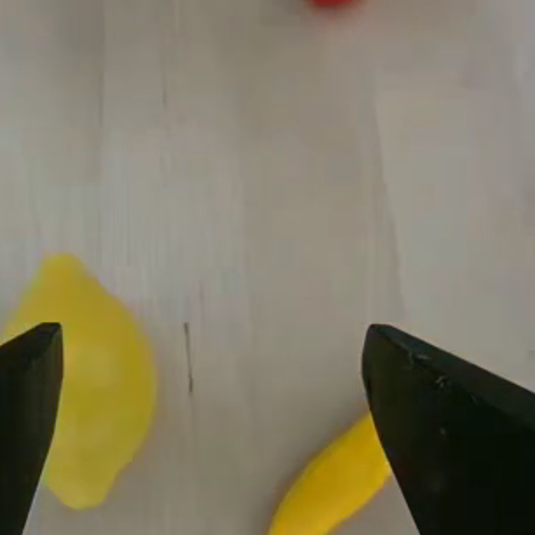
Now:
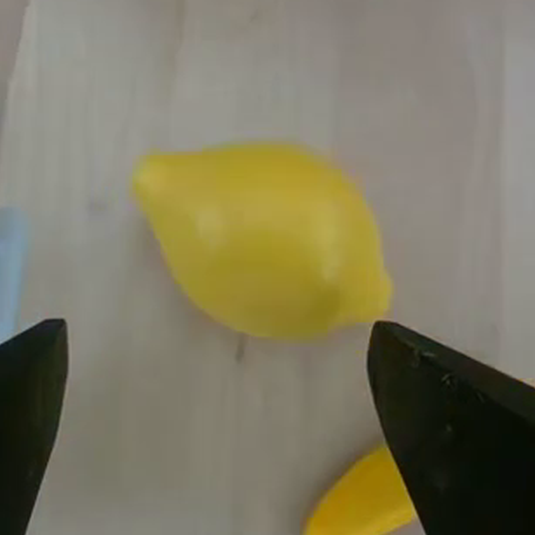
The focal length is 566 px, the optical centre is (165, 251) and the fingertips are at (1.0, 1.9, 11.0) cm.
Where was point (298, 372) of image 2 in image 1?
[245, 395]
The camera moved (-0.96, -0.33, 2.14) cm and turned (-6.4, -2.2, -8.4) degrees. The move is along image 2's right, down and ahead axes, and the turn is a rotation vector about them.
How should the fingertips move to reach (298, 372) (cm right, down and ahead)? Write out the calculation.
Match in image 1: (245, 395)
Lens distortion: small
Corrected for the turn = (245, 395) rotated by (6.4, 2.2, 8.4) degrees = (248, 342)
Disparity in x = 248 − 298 = -50 px
Pixels from centre = 248 − 165 = 83 px
Depth = (focal length × move right − pixels from centre × move ahead) / disparity = (566 × (-0.96) − 83 × 2.14) / (-50) = (-543.36 − 177.62) / (-50) = -720.98 / (-50) = 14.4 cm
Right of the camera = (x − centre x) × depth / focal length = (298 − 165) × 14.4 / 566 = 3.4 cm
Down from the camera = (y − centre y) × depth / focal length = (372 − 251) × 14.4 / 566 = 3.1 cm
From the fingertips = (right, down, depth) − fingertips = (3.4, 3.1, 14.4) − (1.0, 1.9, 11.0) = (2.4, 1.2, 3.4) cm
If I closed now, would that point be between the fingertips? no
